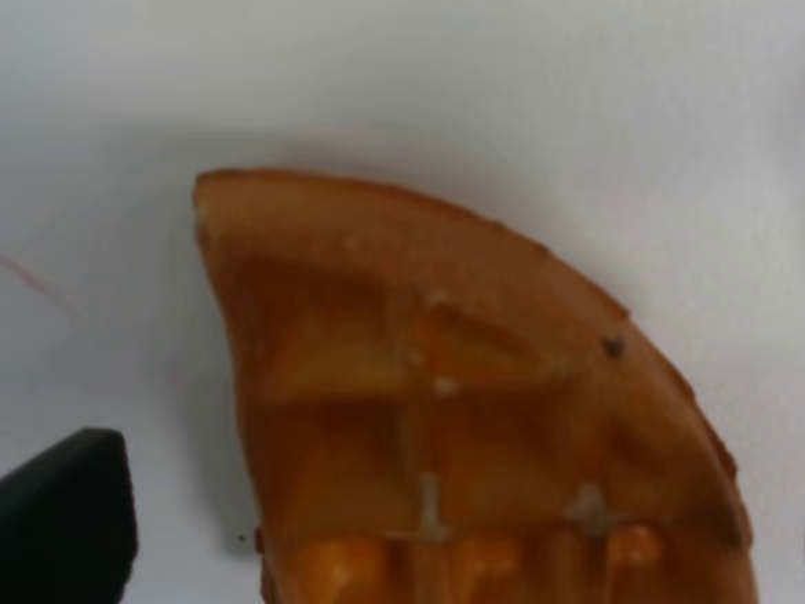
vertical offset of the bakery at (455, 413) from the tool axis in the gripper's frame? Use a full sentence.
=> The TCP, moving up or down in the tool frame to center on the bakery at (455, 413), needs to go 0.016 m up.
